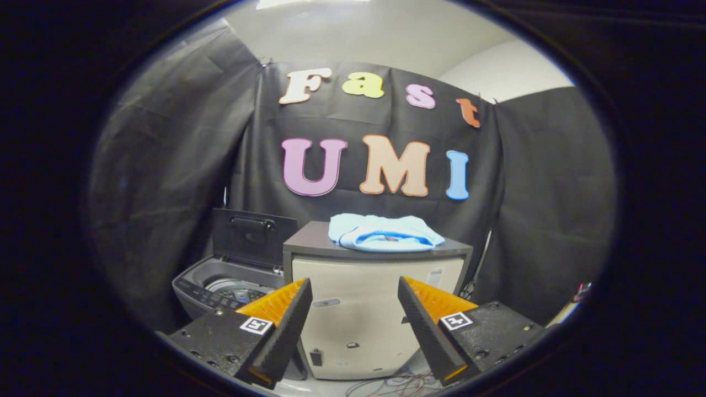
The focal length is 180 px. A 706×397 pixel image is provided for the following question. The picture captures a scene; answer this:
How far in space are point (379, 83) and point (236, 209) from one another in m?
1.062

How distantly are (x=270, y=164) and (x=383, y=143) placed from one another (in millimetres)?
533

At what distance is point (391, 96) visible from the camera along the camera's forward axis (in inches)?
31.69

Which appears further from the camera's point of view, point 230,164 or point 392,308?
point 230,164

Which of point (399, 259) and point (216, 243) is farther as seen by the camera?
point (216, 243)

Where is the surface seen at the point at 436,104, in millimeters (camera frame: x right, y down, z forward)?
(472, -698, 849)

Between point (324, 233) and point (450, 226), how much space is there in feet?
2.411

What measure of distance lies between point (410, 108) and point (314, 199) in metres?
0.745

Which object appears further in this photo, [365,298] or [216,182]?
[216,182]

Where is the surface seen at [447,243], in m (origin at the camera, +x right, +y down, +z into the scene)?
(0.195, 0.095, 0.354)

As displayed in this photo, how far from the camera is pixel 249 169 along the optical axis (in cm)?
69.3

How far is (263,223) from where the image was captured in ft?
1.751

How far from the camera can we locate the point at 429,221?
2.789 ft

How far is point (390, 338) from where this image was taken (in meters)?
0.303

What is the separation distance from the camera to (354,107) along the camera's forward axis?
2.554ft

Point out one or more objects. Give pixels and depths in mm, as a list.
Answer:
- cream cabinet [364, 325]: 291 mm

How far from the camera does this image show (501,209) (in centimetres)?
91.0

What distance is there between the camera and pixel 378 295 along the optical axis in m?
0.289
